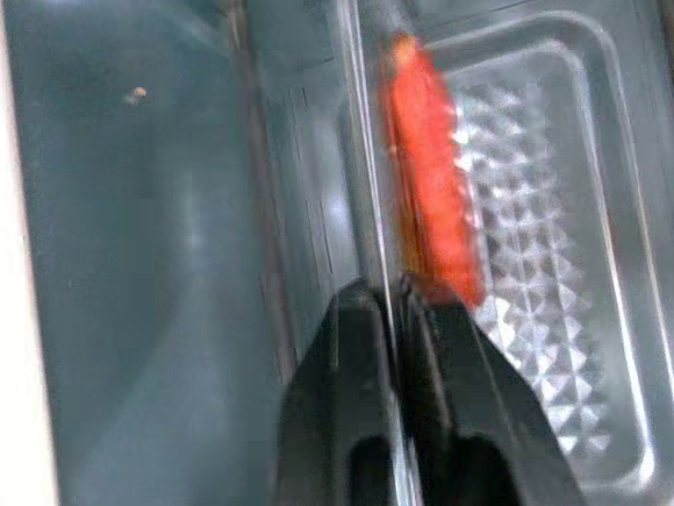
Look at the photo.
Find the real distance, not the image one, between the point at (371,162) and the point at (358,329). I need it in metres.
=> That's roughly 0.042 metres.
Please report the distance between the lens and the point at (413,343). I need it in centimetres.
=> It's roughly 7.2 centimetres from the lens.
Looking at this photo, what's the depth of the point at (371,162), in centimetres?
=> I'd estimate 9.9 centimetres.
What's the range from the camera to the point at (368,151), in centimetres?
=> Roughly 9.8 centimetres from the viewpoint.
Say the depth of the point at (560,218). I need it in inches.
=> Close to 8.4 inches.
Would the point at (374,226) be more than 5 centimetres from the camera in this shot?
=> yes
